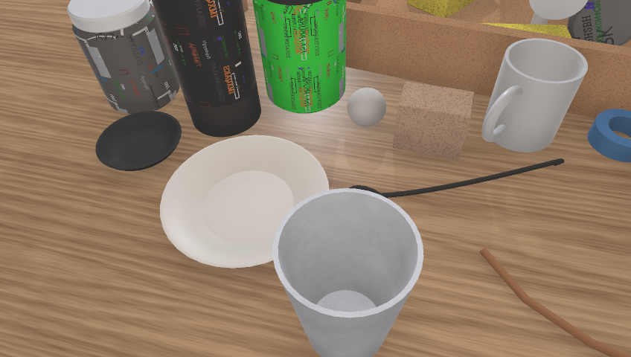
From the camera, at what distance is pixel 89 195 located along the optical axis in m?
0.422

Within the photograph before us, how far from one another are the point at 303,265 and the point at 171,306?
121 mm

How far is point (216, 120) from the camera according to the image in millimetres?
449

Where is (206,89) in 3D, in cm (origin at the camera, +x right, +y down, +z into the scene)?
(-10.3, -8.4, 42.0)

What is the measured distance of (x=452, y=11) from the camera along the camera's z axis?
594 millimetres

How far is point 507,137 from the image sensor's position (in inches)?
16.90

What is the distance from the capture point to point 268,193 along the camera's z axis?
40.9 centimetres

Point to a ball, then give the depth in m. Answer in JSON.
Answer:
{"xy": [366, 107], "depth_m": 0.437}

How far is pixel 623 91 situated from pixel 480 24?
5.91 inches

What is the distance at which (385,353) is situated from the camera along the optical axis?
313mm

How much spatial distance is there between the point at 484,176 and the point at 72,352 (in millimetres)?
366

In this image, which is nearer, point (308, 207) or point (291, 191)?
point (308, 207)

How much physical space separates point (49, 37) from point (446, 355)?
2.075 feet

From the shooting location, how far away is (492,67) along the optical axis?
1.522ft

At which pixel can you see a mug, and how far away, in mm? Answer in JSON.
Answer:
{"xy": [532, 95], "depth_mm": 386}

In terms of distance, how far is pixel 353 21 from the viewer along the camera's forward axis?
1.608 feet

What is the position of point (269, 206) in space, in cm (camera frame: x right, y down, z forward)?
(-4.1, 2.5, 39.9)

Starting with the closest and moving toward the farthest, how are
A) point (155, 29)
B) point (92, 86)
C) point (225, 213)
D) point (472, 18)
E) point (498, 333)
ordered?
point (498, 333), point (225, 213), point (155, 29), point (92, 86), point (472, 18)

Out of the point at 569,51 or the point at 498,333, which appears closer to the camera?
the point at 498,333
